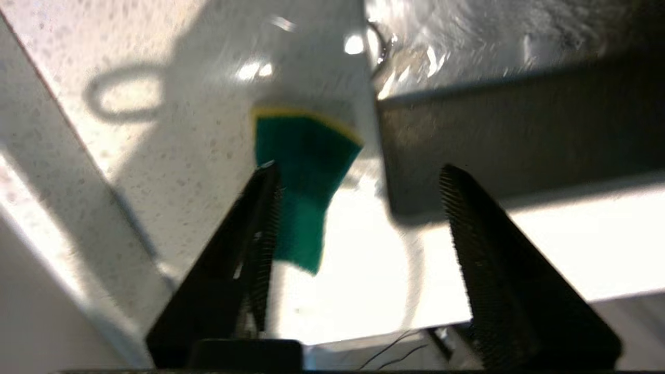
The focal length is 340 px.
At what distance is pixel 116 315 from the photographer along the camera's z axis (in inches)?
7.50

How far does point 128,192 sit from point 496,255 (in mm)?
201

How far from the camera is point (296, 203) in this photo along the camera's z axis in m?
0.184

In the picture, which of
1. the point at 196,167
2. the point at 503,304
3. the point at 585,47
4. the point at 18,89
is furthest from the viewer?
the point at 585,47

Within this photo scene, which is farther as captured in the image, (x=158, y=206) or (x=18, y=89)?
(x=158, y=206)

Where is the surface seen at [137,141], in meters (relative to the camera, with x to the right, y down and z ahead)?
(-0.107, -0.028, 0.187)

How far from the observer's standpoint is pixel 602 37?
0.374 meters

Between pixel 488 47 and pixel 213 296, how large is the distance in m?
0.408

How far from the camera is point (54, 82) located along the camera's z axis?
16.7 centimetres

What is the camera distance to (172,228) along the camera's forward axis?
0.218 meters

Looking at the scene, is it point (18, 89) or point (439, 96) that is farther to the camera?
point (439, 96)

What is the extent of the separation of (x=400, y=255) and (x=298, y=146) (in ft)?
0.358

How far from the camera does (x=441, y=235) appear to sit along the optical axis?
22.6 cm

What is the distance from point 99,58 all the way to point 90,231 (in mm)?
89

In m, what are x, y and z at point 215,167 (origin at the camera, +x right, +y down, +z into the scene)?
(-0.068, -0.014, 0.200)

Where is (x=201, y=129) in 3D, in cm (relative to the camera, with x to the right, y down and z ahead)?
(-7.2, -3.5, 18.7)

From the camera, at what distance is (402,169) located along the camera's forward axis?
25.8 cm

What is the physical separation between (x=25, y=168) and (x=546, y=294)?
0.660 ft

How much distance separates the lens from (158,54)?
16.6cm

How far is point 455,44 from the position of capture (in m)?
0.376

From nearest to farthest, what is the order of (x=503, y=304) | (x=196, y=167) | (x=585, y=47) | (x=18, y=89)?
(x=503, y=304) → (x=18, y=89) → (x=196, y=167) → (x=585, y=47)

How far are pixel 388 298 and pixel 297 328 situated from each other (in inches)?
2.92
